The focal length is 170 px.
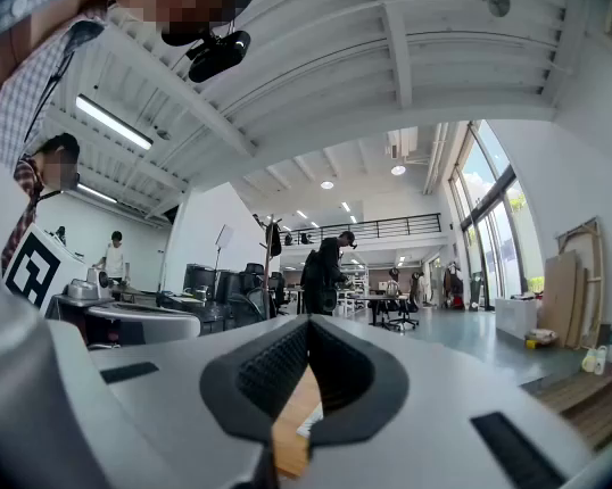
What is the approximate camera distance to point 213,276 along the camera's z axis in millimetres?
3085

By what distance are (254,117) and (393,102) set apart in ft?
5.071

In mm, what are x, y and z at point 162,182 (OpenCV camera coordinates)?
(-2755, -1138, 2609)

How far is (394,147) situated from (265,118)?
3997 mm

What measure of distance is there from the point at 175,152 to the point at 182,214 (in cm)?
114.5

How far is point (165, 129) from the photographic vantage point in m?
1.407

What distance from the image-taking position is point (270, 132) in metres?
1.900

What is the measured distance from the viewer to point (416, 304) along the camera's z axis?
3.028 metres

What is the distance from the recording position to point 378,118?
1.368 metres

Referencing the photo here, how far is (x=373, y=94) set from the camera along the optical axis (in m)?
1.312

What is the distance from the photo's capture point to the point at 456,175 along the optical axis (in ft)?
12.916

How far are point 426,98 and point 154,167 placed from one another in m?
4.215

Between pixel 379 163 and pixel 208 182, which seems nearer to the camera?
pixel 208 182

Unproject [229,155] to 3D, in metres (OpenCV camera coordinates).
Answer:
(-1.173, -1.340, 2.291)

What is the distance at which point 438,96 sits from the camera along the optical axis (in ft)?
3.529

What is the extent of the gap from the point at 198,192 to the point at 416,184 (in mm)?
6783

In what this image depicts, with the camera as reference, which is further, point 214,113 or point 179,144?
point 179,144

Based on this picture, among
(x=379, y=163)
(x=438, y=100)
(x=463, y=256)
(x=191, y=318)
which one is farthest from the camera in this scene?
(x=379, y=163)

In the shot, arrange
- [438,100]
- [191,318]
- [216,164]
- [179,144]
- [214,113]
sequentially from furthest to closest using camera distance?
[216,164] > [179,144] > [214,113] > [438,100] > [191,318]

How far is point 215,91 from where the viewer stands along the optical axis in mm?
1281

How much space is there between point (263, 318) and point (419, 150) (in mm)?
5749

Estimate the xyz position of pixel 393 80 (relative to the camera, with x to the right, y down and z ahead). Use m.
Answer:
(0.826, -1.547, 1.115)

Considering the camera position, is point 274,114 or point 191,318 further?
point 274,114
